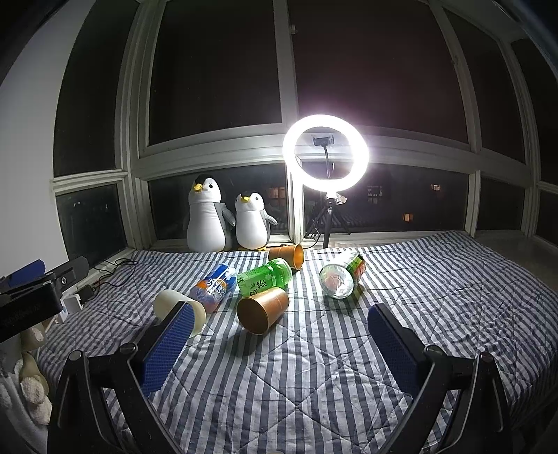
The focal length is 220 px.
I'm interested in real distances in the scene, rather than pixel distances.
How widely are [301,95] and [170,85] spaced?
57.2 centimetres

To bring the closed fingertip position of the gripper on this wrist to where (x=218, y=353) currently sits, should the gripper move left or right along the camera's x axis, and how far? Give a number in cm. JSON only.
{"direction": "left", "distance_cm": 10.4}

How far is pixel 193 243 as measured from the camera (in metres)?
0.75

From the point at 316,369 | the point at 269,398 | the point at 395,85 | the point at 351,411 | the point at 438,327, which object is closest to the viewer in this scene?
the point at 351,411

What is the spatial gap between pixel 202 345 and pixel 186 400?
0.395ft

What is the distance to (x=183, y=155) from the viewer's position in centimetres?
73.6

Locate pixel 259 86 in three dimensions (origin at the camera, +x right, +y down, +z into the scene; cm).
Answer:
(-8.0, -59.2, 66.1)

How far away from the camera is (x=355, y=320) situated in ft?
1.23

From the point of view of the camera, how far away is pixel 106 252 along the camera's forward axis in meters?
0.70

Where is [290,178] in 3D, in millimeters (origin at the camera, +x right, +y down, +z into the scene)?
(36, -230, 766)

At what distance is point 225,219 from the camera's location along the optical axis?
2.519ft

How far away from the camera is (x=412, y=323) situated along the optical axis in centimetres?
33.3

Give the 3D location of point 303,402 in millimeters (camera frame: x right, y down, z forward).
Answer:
(30, 207, 221)

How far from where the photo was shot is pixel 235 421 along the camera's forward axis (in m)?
0.19

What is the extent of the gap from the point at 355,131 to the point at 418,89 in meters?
0.54

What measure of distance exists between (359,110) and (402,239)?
547 millimetres

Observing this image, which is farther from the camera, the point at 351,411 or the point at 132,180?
the point at 132,180

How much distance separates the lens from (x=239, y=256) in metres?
0.70

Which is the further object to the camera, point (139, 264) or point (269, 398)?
point (139, 264)

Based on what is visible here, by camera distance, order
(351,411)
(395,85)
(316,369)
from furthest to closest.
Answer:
1. (395,85)
2. (316,369)
3. (351,411)

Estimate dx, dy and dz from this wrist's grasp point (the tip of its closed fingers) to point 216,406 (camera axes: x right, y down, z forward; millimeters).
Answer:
(-85, 179, 83)

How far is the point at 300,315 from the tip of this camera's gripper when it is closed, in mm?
301

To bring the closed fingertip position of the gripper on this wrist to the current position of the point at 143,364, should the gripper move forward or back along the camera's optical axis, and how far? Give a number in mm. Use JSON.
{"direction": "back", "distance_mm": 68}

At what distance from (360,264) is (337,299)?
0.10 m

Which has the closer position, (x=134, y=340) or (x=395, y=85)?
(x=134, y=340)

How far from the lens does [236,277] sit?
47.4cm

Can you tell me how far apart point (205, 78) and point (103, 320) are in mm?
912
